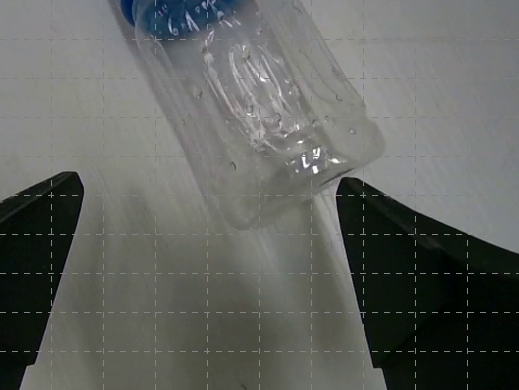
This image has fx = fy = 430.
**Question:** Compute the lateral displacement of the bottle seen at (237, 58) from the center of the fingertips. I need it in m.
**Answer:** right 0.011 m

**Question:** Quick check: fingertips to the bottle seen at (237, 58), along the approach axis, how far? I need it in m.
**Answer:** ~0.076 m

